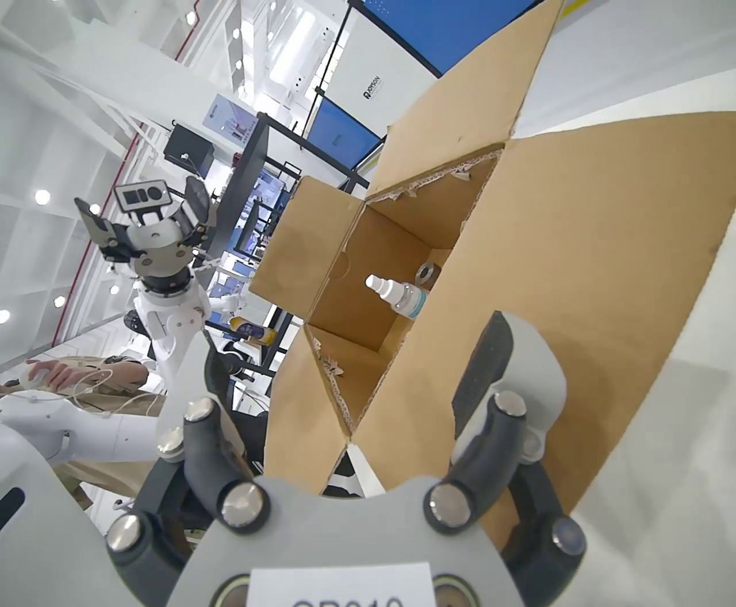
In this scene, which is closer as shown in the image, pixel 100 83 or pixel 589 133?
pixel 589 133

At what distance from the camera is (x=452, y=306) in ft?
0.577

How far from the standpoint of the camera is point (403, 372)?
19.3cm

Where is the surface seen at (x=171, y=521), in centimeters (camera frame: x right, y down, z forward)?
(-4.9, 5.6, 6.9)

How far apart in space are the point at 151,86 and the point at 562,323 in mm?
4863

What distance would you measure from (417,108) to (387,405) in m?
0.361

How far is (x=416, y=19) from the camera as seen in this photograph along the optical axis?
208.0cm

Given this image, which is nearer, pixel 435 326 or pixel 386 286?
pixel 435 326

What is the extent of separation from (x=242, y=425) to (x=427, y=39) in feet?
10.377

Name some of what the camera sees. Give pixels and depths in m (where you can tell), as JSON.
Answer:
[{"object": "bottle", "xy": [399, 294], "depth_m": 0.331}, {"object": "ring", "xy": [429, 273]}]

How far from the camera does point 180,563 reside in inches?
2.38

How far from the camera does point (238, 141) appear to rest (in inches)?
141.55

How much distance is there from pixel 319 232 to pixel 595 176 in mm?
403

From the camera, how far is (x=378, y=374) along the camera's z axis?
1.283 ft

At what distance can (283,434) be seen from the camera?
303mm

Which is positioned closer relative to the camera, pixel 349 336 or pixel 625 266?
pixel 625 266

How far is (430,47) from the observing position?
2.282 meters

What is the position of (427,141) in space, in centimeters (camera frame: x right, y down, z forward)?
(7.1, -17.3, 28.7)
